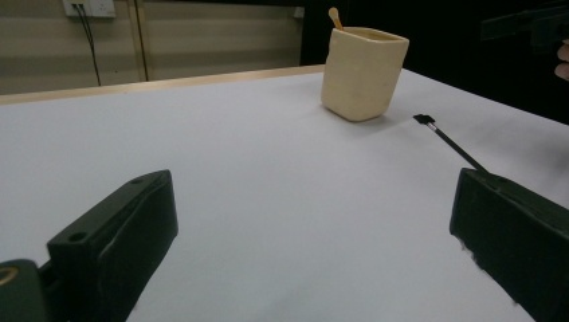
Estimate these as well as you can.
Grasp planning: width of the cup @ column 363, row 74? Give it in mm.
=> 98mm
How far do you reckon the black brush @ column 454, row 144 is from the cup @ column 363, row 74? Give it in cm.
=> 15.5cm
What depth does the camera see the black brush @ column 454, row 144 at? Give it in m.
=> 0.384m
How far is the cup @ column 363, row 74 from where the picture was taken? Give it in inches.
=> 14.4in
